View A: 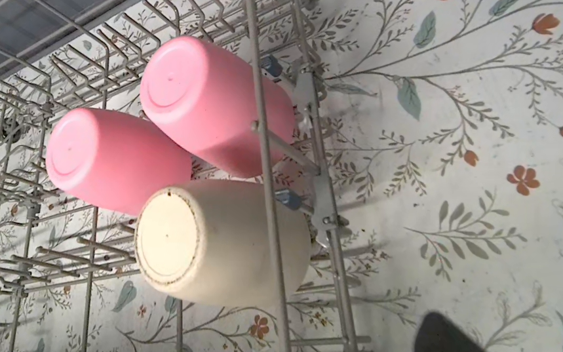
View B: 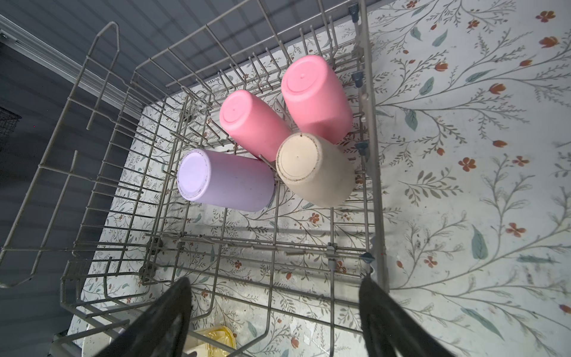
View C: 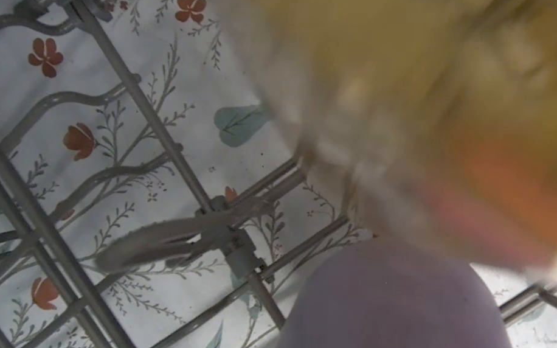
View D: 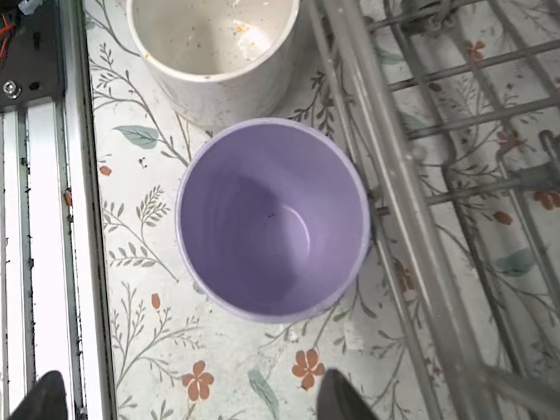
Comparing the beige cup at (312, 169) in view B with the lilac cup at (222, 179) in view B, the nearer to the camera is the beige cup.
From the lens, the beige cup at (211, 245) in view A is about 23.4 centimeters away.
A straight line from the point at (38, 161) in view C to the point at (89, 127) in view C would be 3.1 centimeters long.
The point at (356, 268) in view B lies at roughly 27.4 centimeters from the camera.
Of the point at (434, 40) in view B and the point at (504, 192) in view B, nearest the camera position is the point at (504, 192) in view B.
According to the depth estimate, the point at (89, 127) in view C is 23.2 centimeters from the camera.
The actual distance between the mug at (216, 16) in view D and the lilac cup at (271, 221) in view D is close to 13.7 centimeters.
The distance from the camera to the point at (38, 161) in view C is 24.0 centimeters.
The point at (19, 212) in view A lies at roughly 56.1 centimeters from the camera.
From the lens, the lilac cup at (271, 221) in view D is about 29.5 centimeters away.
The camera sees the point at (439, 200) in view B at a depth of 25.5 centimeters.
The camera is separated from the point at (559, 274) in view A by 30.0 centimeters.
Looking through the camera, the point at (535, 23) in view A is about 33.2 centimeters away.
